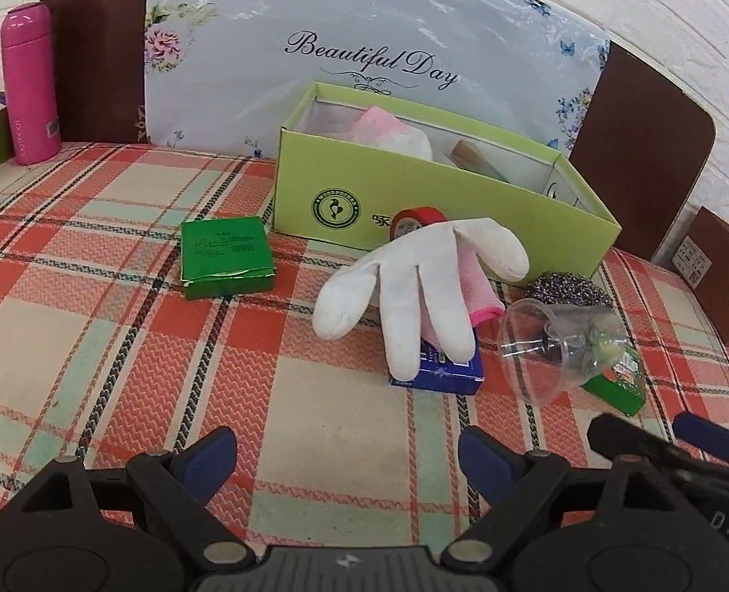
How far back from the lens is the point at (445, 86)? 38.6 cm
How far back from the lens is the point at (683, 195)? 43.8 cm
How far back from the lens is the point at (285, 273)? 29.2 cm
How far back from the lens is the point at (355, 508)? 18.1 cm
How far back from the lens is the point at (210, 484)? 10.8 cm
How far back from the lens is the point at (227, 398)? 21.1 cm
